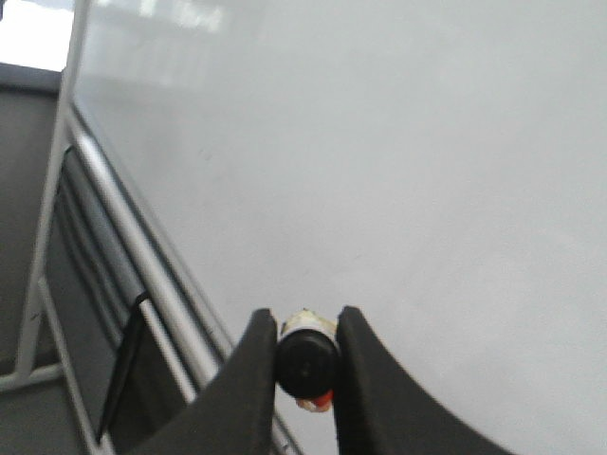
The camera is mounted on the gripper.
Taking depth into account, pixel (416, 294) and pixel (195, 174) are 29cm apart.
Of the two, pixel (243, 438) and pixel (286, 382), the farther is pixel (286, 382).
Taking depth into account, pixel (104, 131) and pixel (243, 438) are 70cm apart.
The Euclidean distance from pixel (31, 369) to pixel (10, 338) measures 12cm.
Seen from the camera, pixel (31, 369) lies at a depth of 114cm.
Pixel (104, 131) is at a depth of 68cm.
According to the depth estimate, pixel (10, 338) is 106cm from the camera.
